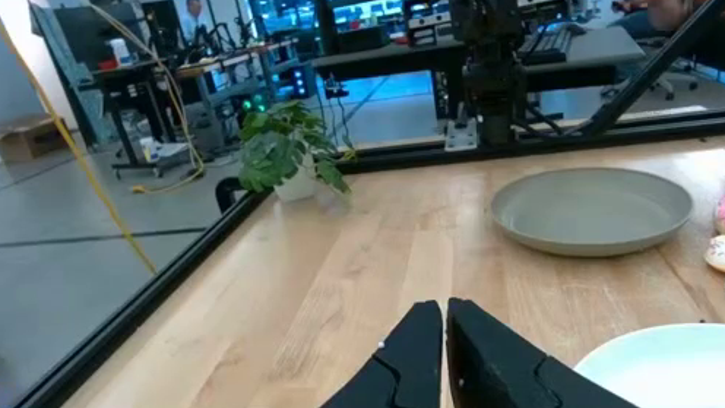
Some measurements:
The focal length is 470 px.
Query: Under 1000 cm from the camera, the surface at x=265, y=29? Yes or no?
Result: Yes.
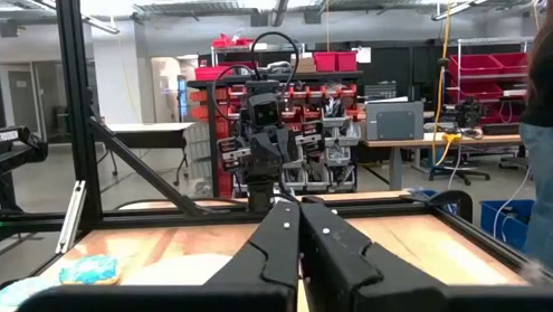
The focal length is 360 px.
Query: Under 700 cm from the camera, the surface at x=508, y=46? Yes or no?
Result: Yes.
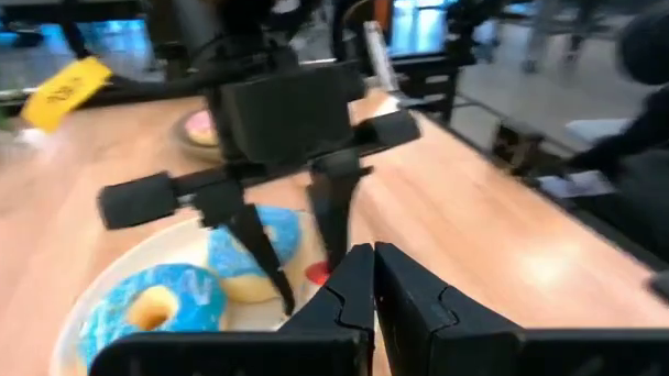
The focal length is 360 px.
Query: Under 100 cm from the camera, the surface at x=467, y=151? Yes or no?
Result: Yes.
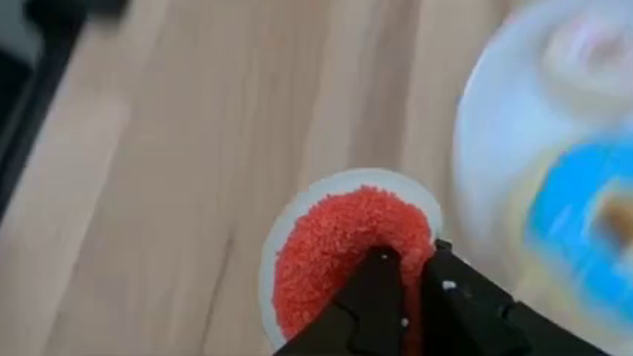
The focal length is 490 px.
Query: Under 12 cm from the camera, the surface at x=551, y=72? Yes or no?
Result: No.
